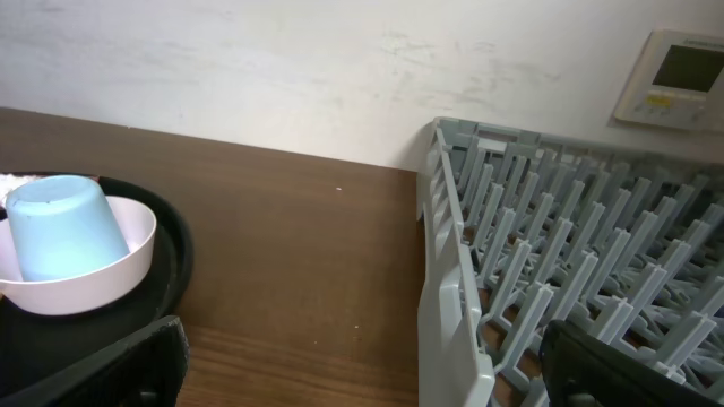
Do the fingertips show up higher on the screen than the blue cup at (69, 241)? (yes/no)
no
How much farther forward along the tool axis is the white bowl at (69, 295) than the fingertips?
~13.6 centimeters
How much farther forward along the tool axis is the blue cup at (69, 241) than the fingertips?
~15.0 centimeters
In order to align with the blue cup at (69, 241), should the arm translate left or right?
left
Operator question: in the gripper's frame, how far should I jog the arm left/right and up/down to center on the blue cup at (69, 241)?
20.7 centimeters to the left and 6.2 centimeters down
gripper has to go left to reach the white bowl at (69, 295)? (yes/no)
yes
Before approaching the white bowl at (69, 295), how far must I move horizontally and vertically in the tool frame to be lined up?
20.9 centimeters to the left and 9.9 centimeters down
